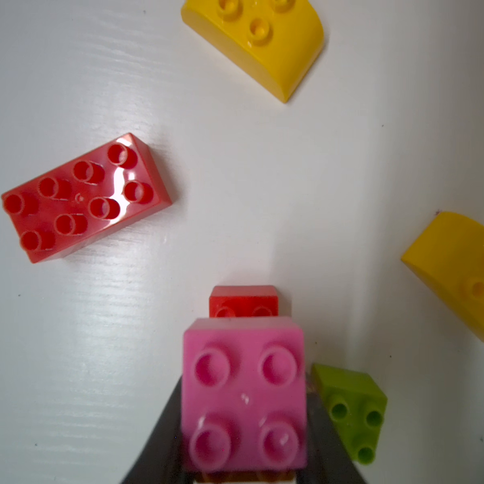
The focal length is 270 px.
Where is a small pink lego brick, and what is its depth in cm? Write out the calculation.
Pixel: (244, 407)
Edges: (182, 396), (305, 393)
Span in pixels = sqrt((305 - 182)**2 + (396 - 393)**2) = 123 px
Physical span ~ 3.2 cm
Distance from the camera = focal length * physical span / span in pixels = 270 * 3.2 / 123 = 7.0 cm
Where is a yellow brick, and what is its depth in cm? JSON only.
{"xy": [459, 257], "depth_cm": 12.5}
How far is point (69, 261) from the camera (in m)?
0.14
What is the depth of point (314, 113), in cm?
13.4
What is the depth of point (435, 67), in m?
0.13
